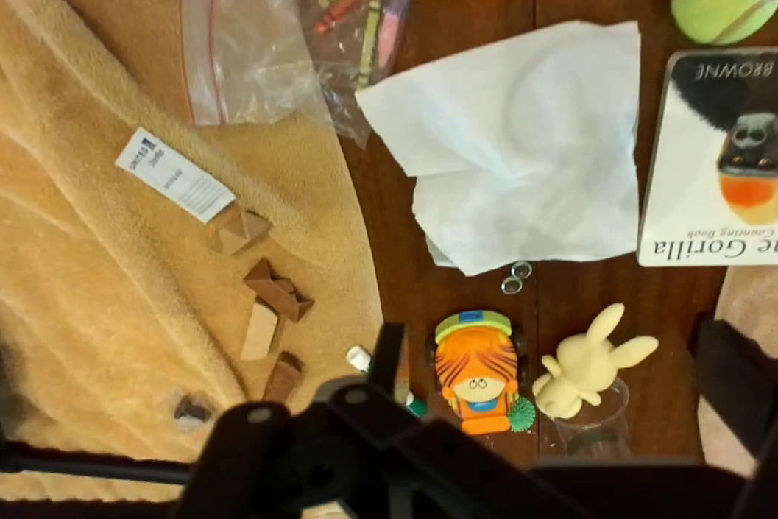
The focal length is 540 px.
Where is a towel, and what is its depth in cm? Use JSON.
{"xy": [114, 302], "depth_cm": 49.5}
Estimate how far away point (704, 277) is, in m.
0.50
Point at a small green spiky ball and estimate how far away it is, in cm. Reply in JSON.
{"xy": [523, 409], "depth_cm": 57.0}
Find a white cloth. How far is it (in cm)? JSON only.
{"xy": [503, 122], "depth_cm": 40.1}
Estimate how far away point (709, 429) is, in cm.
62.0
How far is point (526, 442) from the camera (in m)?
0.64
